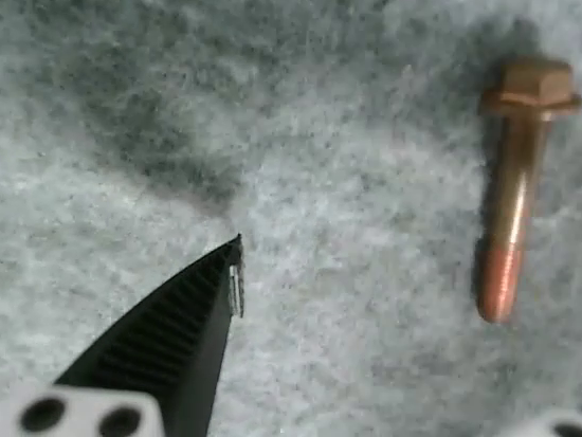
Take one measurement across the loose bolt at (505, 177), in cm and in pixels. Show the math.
Real size ≈ 6.2 cm
Edges: (474, 272), (545, 57)
Apparent size = √((545 - 474)² + (272 - 57)²) = 226 px
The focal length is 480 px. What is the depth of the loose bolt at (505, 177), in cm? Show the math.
Distance from the camera = focal length × real size / apparent size = 480 × 6.2 / 226 = 13.2 cm
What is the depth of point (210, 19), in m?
0.112
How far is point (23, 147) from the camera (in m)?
0.123
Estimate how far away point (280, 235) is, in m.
0.133
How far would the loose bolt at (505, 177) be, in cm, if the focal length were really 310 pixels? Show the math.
Distance from the camera = focal length × real size / apparent size = 310 × 6.2 / 226 = 8.5 cm
